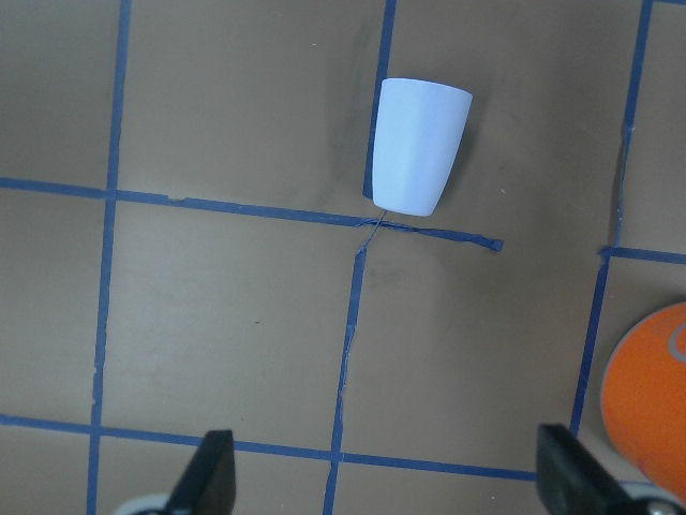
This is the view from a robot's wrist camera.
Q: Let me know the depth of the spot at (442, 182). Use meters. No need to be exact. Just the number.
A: 0.43
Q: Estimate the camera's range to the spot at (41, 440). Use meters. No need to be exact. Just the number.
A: 0.51
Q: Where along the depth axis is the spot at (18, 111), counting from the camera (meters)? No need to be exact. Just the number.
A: 0.47
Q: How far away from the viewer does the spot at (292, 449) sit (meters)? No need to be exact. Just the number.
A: 0.51
